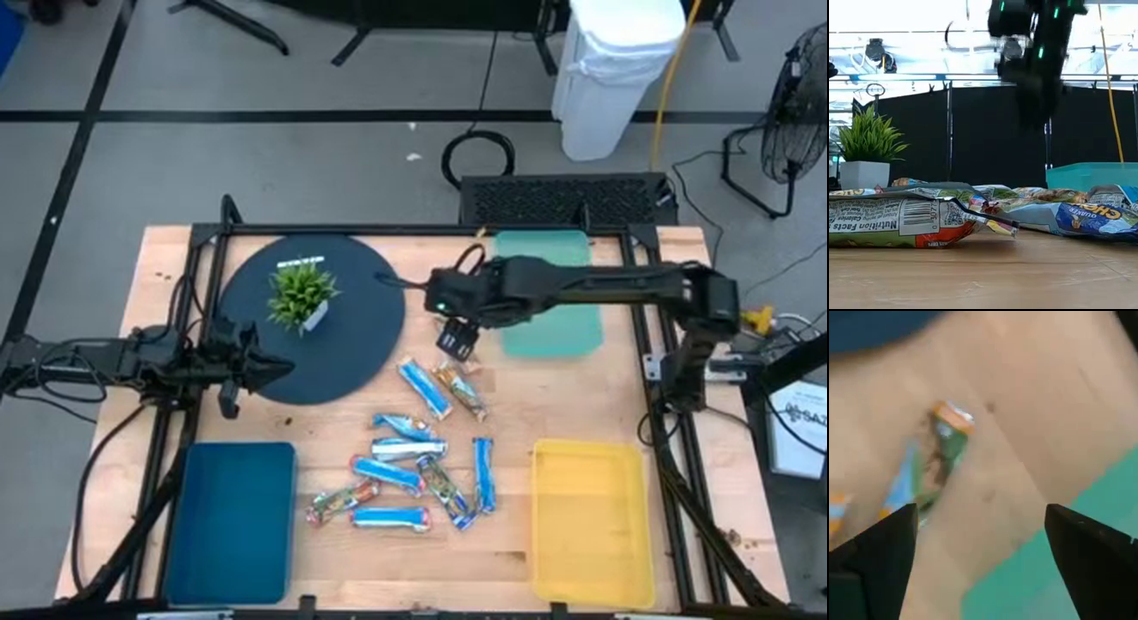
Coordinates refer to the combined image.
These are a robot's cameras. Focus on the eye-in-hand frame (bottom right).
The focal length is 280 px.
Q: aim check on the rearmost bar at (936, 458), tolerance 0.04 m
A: yes
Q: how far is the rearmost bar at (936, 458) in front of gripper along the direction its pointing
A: 0.098 m
